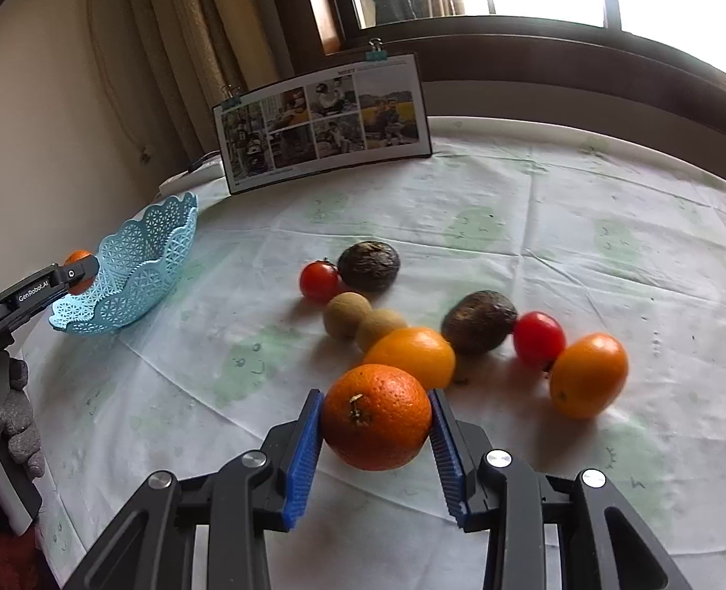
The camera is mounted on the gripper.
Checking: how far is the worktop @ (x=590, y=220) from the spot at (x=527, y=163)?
129 millimetres
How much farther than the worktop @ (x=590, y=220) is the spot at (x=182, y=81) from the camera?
463 millimetres
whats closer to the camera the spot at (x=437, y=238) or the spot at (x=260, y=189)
the spot at (x=437, y=238)
